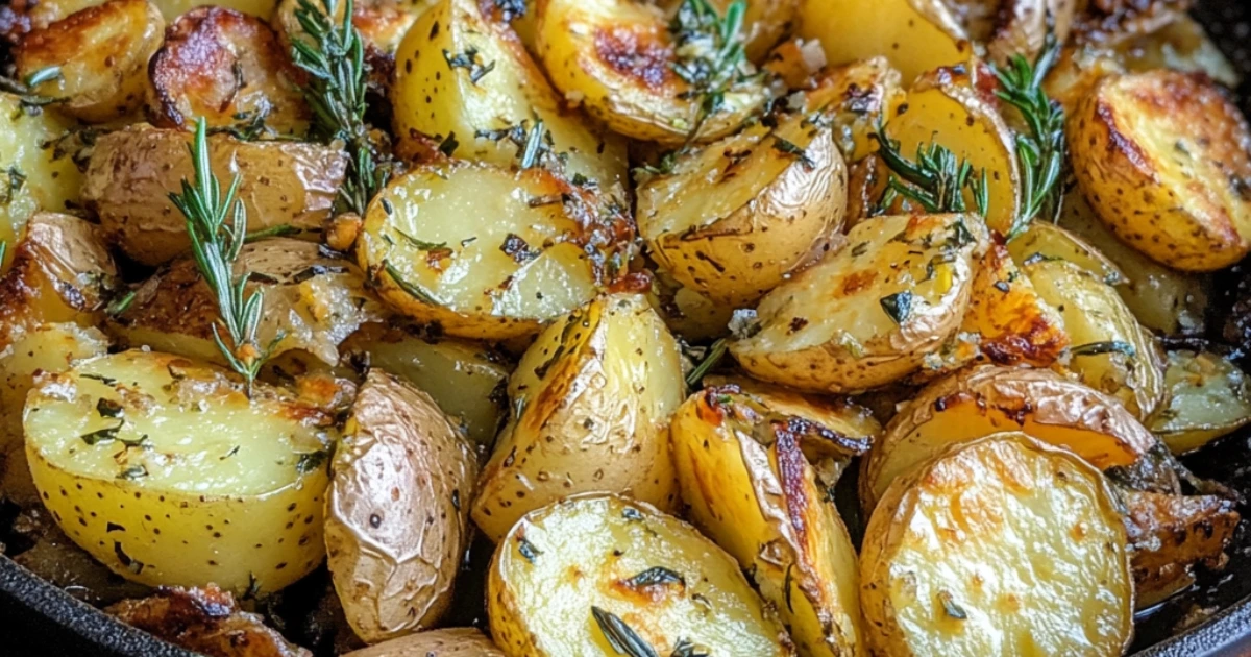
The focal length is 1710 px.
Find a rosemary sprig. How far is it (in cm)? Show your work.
Position in the image: (221, 258)
Opposite edges: (196, 120), (249, 395)
Span in pixels = √((249 - 196)² + (395 - 120)²) = 280 px
Real span ≈ 4.8 cm
Distance = focal length × real span / span in pixels = 1710 × 4.8 / 280 = 29.3 cm
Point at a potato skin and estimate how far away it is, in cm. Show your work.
Position in the image: (398, 511)
Opposite edges: (388, 638), (402, 383)
Span in pixels = √((402 - 388)² + (638 - 383)²) = 255 px
Real span ≈ 4.2 cm
Distance = focal length × real span / span in pixels = 1710 × 4.2 / 255 = 28.2 cm
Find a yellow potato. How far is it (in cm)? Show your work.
Position in the image: (180, 470)
Opposite edges: (25, 415), (320, 520)
Span in pixels = √((320 - 25)² + (520 - 415)²) = 313 px
Real span ≈ 5.2 cm
Distance = focal length × real span / span in pixels = 1710 × 5.2 / 313 = 28.4 cm
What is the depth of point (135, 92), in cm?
33.4
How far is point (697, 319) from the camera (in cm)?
32.9
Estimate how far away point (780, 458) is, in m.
0.285
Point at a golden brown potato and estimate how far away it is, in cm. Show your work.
Position in the image: (1002, 412)
Opposite edges: (882, 434), (1127, 412)
Span in pixels = √((1127 - 882)² + (434 - 412)²) = 246 px
Real span ≈ 4.3 cm
Distance = focal length × real span / span in pixels = 1710 × 4.3 / 246 = 29.9 cm
